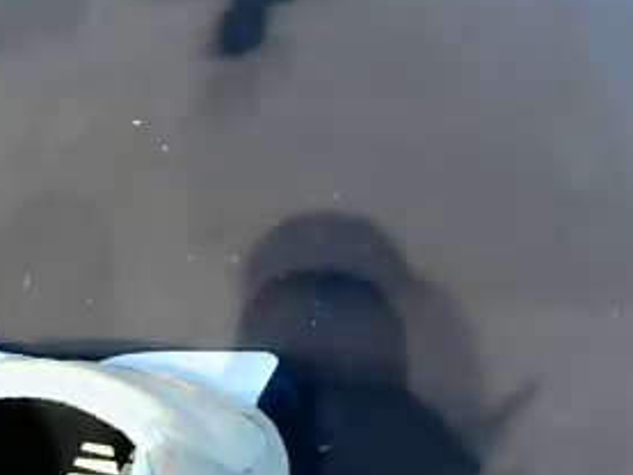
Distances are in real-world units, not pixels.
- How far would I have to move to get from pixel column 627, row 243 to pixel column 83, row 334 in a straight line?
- 256 millimeters
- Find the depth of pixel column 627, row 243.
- 201 millimeters
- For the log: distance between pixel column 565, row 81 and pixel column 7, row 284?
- 294 millimeters
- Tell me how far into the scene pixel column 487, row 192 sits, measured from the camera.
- 205 millimeters
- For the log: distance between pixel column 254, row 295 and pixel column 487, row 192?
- 111 millimeters
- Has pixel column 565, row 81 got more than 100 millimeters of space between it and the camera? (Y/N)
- Y
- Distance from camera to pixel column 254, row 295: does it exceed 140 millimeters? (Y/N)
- Y
